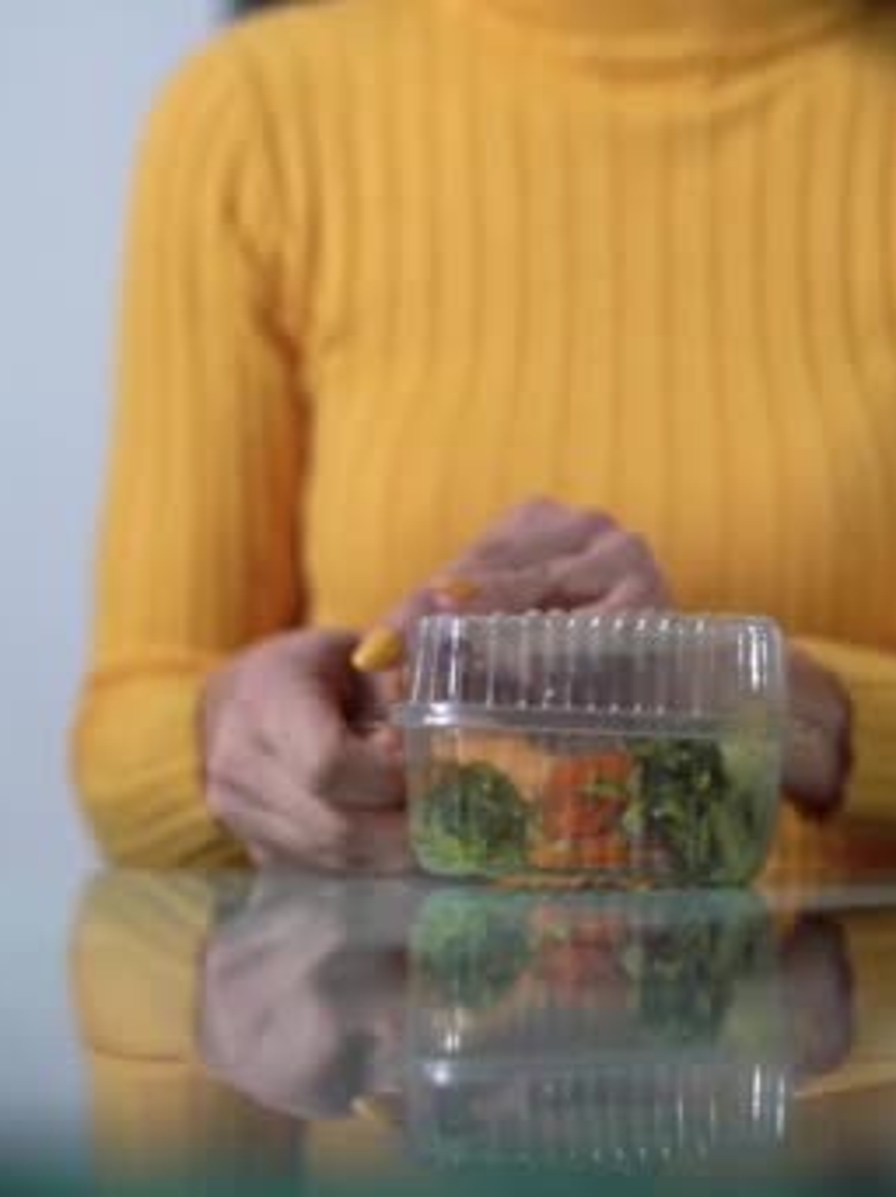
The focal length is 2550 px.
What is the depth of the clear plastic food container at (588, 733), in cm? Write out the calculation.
Opposite edges: (392, 714), (786, 714)
Physical size: about 12.6 cm
Apparent size = 786 - 392 = 394 px
Distance from the camera = focal length * physical size / apparent size = 2550 * 12.6 / 394 = 81.5 cm
